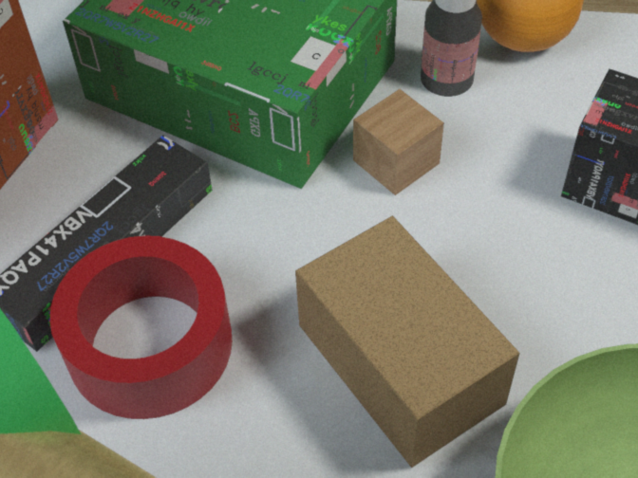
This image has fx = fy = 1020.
- Depth estimate for the spot at pixel column 400, row 123, please.
- 73.0 centimeters
- Depth estimate for the block at column 397, row 141, please.
- 72.0 centimeters
- Depth estimate for the spot at pixel column 179, row 76, please.
- 72.7 centimeters
- Depth estimate for the spot at pixel column 70, row 222, please.
- 70.0 centimeters
- Depth estimate for the spot at pixel column 69, row 92, please.
- 82.1 centimeters
